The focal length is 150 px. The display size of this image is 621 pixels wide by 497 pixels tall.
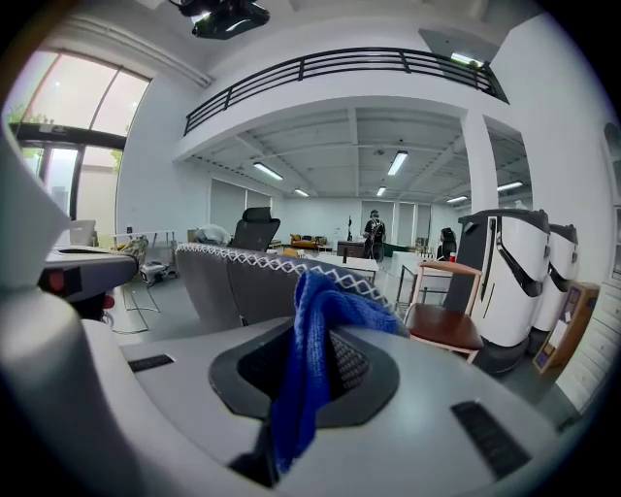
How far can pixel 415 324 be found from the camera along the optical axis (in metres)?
0.595

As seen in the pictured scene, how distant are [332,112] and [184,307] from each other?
10.447 ft

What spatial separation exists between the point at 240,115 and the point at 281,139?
1036mm

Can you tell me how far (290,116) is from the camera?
1.613m

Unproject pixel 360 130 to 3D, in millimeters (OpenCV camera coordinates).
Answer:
(862, -2029, 2117)

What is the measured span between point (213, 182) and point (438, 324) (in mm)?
5294

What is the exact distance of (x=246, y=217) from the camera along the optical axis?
59.96 inches

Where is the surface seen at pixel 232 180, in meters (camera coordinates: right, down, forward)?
(-2.619, -2.179, 4.276)

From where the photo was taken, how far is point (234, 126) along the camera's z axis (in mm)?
1710

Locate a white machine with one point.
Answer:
(515,282)

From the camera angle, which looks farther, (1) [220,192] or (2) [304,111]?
(1) [220,192]

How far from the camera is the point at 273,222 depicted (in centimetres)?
144.6

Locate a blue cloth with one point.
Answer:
[309, 349]

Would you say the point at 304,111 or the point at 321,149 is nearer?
the point at 304,111

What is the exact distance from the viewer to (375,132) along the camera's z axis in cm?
209.8

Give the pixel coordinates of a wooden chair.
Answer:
[442,324]

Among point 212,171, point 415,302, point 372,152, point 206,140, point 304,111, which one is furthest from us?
point 212,171

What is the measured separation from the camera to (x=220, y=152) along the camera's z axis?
2.903 metres

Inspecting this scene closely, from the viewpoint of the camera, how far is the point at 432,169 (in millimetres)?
2794

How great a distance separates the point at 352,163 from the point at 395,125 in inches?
67.44
